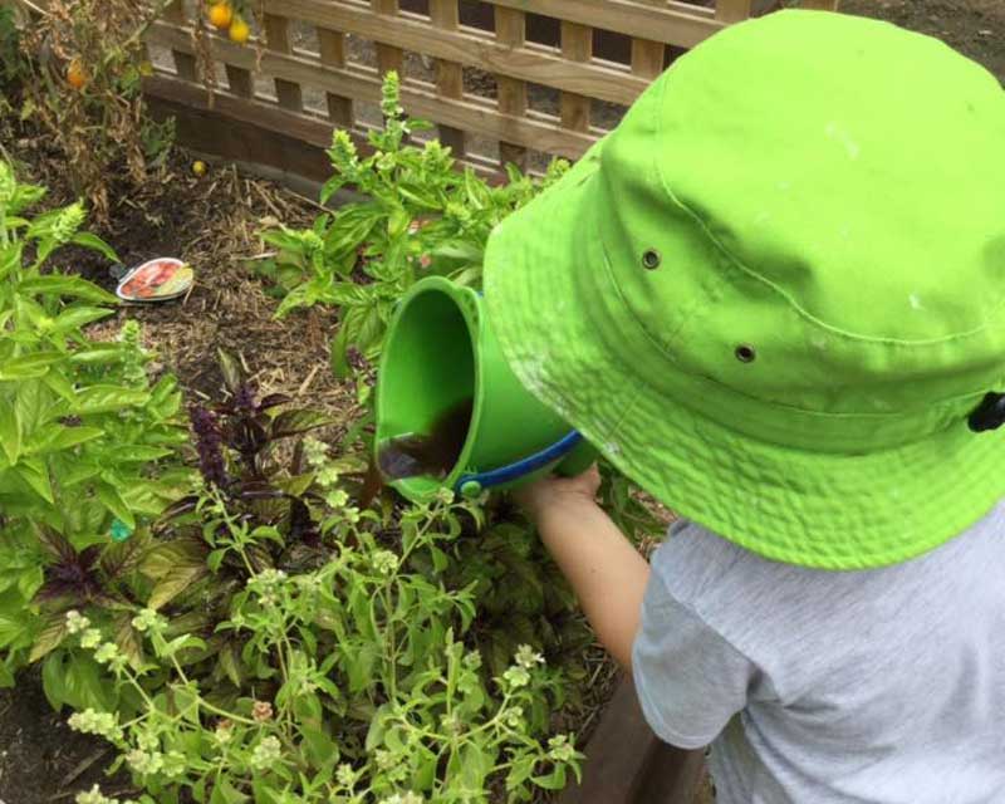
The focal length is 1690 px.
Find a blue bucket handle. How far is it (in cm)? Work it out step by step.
Pixel: (518, 466)
Opposite edges: (456, 491), (582, 440)
Size in pixels = √((582 - 456)² + (491 - 440)²) = 136 px
Actual size ≈ 9.4 cm
Depth = focal length × actual size / size in pixels = 1690 × 9.4 / 136 = 116.8 cm
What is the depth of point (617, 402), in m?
0.98
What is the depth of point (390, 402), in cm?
125.7
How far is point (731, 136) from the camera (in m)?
0.91
